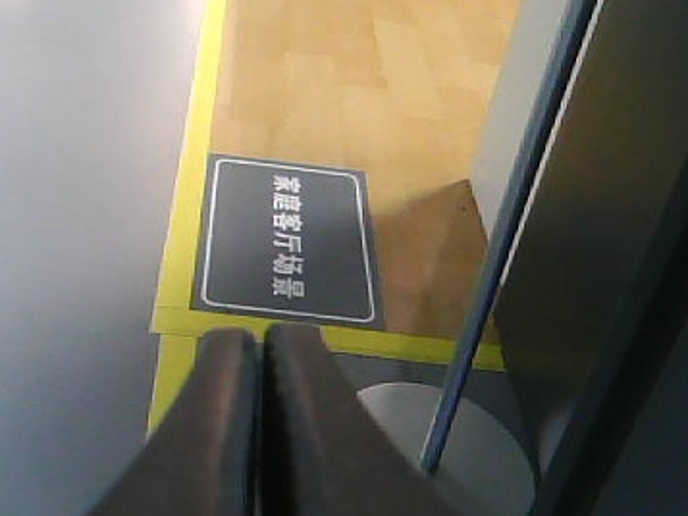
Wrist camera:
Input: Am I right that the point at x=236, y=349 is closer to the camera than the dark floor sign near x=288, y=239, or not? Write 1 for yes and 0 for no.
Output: 1
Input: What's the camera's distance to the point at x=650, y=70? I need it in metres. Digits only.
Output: 1.001
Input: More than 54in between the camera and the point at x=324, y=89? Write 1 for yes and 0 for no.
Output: 1
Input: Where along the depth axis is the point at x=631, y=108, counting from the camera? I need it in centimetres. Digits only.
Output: 104.4
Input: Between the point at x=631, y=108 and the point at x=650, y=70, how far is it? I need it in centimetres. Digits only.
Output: 5.5
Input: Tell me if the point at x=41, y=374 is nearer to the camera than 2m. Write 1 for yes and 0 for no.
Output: 1
